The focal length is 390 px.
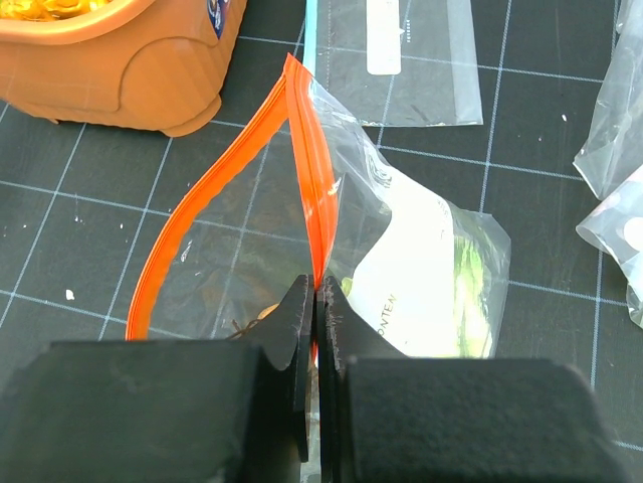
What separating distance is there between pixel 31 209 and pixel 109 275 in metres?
0.119

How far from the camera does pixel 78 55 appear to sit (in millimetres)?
267

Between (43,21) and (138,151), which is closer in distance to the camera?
(43,21)

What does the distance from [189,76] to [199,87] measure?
0.062 feet

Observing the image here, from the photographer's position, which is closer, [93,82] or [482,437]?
[482,437]

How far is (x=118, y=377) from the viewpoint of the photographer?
0.107 feet

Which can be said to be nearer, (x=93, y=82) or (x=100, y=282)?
(x=93, y=82)

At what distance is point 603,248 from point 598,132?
0.099 meters

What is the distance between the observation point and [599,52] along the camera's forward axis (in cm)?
38.8

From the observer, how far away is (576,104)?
37.6 cm

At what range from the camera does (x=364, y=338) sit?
0.089 m

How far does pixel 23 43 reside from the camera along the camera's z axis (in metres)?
0.259

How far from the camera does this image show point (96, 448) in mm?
29

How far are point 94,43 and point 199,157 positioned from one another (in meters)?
0.151

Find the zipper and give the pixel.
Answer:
(309, 171)

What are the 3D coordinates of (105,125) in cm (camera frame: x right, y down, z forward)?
(-21.3, -11.3, 38.3)

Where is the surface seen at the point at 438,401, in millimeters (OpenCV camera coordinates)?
(9, 13, 32)

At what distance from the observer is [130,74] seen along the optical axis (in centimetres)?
29.9
